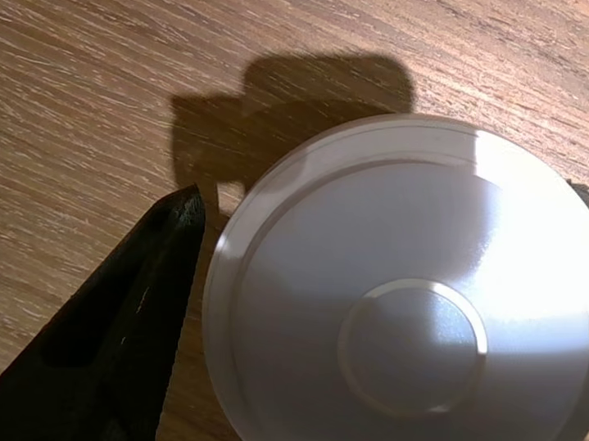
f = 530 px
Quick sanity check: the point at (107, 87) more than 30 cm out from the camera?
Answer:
no
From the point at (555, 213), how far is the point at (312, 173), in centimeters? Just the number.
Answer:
4.1
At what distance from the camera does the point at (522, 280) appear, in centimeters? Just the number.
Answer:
8.5
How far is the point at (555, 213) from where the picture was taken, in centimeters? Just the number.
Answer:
8.4
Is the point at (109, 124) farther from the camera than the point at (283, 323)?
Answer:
yes
